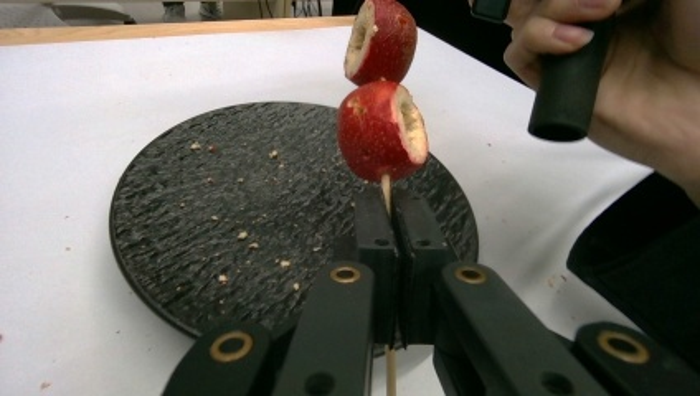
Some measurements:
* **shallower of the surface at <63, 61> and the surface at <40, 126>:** The surface at <40, 126>
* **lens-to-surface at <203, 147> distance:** 23.8 centimeters
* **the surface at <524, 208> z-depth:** 28.2 centimeters
